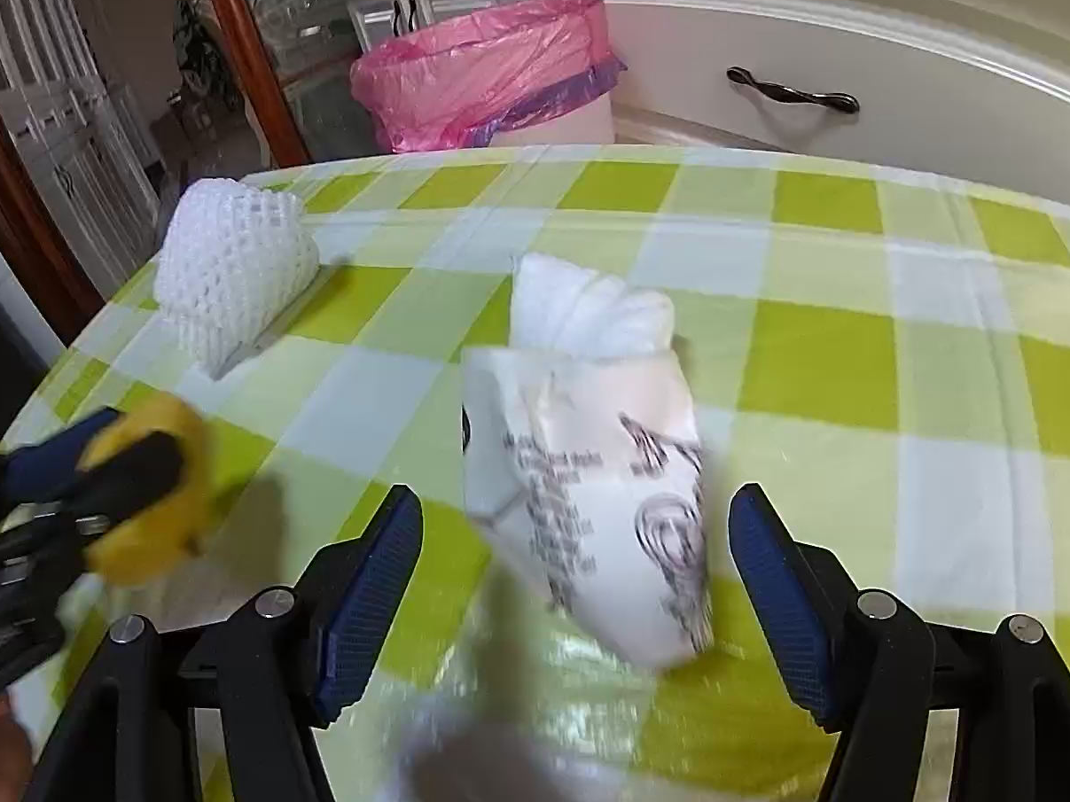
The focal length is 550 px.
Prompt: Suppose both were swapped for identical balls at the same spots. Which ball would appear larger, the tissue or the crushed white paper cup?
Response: the crushed white paper cup

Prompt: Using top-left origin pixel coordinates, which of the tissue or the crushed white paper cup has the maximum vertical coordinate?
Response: the crushed white paper cup

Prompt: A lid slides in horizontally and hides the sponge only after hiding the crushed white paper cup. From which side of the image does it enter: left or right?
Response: right

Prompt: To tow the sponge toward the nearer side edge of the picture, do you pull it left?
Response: yes

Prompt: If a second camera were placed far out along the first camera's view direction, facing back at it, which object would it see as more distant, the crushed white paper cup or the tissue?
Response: the crushed white paper cup

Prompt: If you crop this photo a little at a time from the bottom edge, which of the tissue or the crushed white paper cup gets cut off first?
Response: the crushed white paper cup

